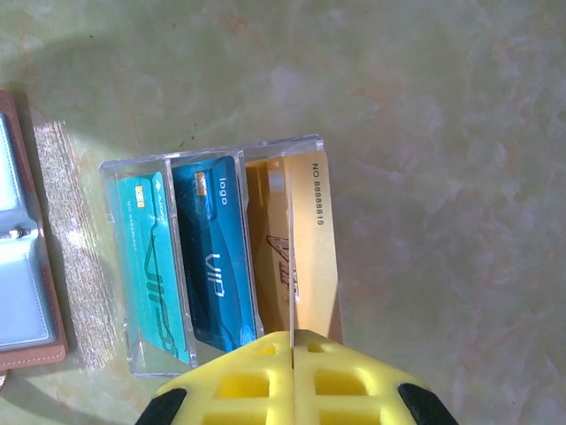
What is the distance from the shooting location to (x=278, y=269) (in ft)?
0.520

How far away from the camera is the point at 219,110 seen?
7.79 inches

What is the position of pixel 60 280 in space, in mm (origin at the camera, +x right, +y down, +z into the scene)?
(-136, 41, 206)

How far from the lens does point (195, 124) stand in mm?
198

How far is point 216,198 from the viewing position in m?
0.155

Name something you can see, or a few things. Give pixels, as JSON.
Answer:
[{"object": "clear tray", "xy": [215, 152]}]

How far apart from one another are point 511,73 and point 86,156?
9.92 inches

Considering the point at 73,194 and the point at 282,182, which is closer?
the point at 282,182

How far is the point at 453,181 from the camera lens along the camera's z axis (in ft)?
0.664

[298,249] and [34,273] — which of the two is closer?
[298,249]

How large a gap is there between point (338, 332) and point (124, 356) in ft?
0.468

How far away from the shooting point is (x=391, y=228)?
8.05 inches

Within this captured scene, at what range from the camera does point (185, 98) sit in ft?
0.647

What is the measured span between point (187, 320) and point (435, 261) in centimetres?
14.5

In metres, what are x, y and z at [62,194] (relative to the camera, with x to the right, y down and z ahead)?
(-0.132, -0.011, 0.201)

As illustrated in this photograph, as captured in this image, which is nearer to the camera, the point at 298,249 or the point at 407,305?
the point at 298,249

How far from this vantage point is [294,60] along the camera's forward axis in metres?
0.196

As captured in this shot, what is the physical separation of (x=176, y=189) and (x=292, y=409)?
0.139 meters
